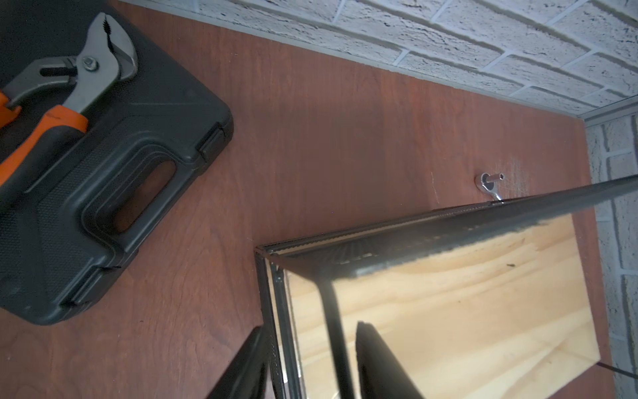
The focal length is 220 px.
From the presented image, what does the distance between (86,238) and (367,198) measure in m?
0.32

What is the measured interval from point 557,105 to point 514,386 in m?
0.64

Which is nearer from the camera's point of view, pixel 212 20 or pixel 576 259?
pixel 576 259

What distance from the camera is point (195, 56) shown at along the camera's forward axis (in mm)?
293

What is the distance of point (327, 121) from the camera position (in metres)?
0.34

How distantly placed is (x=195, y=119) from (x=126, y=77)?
60mm

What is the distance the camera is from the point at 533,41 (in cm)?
36.8

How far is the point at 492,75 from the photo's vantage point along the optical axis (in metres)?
0.44

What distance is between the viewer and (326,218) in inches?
12.70

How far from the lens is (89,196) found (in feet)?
0.61

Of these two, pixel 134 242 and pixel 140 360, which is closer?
pixel 134 242

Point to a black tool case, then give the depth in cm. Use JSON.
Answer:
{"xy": [103, 173], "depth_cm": 19.0}

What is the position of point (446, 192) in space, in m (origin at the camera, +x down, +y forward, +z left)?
(-0.016, 0.403, -0.236)

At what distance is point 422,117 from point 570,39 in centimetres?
24.9

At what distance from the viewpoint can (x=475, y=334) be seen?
0.580 ft

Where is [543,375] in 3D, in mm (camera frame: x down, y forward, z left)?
(133, 182, -188)

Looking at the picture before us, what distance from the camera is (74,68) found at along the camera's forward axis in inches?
7.12

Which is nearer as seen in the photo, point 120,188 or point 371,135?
point 120,188
